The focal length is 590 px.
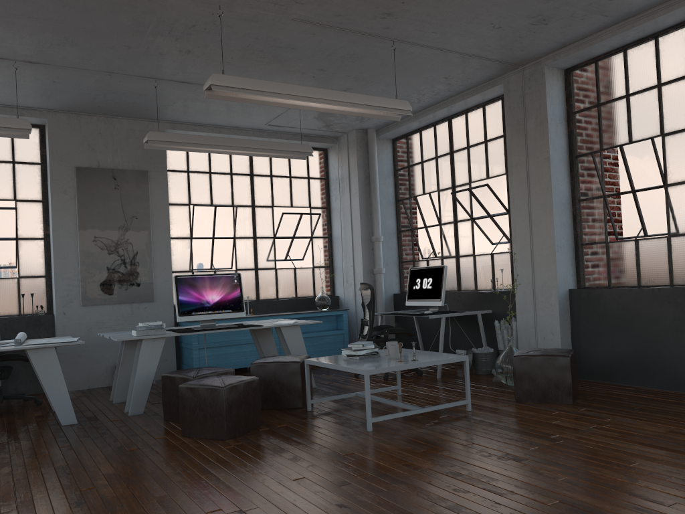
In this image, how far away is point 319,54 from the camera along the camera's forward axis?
5.63 meters

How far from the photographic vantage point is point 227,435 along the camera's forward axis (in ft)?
14.0

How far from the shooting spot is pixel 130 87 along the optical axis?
625 centimetres

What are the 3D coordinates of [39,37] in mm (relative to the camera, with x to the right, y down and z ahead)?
(-2522, -1969, 4941)

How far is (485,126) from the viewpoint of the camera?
715 cm

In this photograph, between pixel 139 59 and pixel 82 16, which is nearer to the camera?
pixel 82 16

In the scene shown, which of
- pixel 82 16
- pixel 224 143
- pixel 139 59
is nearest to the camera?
pixel 82 16

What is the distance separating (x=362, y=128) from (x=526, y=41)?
320 centimetres

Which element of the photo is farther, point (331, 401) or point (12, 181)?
point (12, 181)

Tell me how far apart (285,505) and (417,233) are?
19.4 feet

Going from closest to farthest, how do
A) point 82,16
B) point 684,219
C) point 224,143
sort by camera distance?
point 82,16
point 684,219
point 224,143

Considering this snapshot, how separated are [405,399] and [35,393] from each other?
436 centimetres

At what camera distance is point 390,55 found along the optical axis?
574cm

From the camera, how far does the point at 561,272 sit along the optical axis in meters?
5.98

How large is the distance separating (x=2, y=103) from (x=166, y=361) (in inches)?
137

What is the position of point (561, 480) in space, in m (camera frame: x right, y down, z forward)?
(1.14, 1.08, 3.09)

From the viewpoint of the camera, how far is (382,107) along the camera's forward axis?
17.0 ft

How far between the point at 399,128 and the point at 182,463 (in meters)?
5.72

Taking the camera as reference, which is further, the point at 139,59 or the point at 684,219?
the point at 139,59

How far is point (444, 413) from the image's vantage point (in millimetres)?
4751

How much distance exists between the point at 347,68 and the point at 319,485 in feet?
14.1

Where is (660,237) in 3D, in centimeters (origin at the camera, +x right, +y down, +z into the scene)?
(286, -32, 534)

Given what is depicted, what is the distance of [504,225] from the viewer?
711 centimetres
